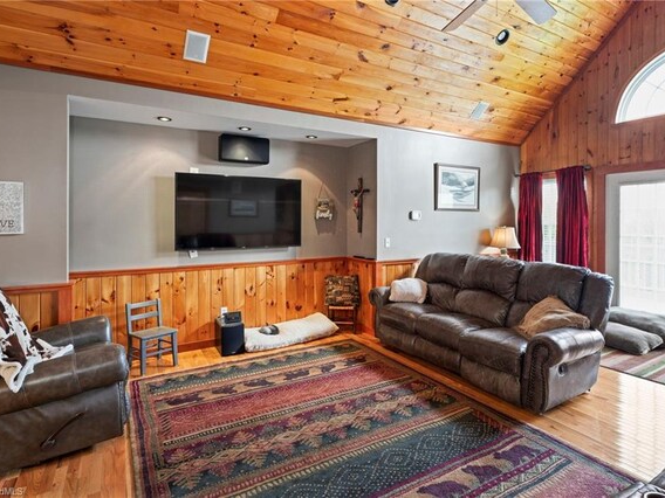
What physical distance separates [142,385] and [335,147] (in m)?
3.66

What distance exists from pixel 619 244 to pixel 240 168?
5.04 meters

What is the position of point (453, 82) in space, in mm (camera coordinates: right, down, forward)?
(1449, -1989, 4420)

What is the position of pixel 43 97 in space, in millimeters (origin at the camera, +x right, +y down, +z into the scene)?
(-2324, -1225, 3133)

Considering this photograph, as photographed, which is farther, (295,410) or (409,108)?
(409,108)

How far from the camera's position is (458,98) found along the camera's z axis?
15.4ft

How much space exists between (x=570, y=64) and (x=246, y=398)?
5676mm

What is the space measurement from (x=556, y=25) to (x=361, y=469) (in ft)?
16.3

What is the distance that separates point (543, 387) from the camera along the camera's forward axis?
2.65m

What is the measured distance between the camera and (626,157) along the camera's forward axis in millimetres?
4658

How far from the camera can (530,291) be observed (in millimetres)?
3454

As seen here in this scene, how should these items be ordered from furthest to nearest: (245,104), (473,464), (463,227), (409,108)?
(463,227)
(409,108)
(245,104)
(473,464)

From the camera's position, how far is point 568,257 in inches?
204

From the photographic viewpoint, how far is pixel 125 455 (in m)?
2.40

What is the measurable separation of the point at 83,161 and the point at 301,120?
2.25 m

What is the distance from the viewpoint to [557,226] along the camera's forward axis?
532 cm

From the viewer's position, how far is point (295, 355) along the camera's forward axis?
4.06m

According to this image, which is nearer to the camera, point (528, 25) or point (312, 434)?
point (312, 434)

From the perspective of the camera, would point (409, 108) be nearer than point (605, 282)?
No

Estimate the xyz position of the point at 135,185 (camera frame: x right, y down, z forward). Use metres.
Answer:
(-2.11, -0.68, 4.12)

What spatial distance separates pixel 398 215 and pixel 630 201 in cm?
299

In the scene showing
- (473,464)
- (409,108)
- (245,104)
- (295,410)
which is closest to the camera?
(473,464)

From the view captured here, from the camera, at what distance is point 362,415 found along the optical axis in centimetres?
278
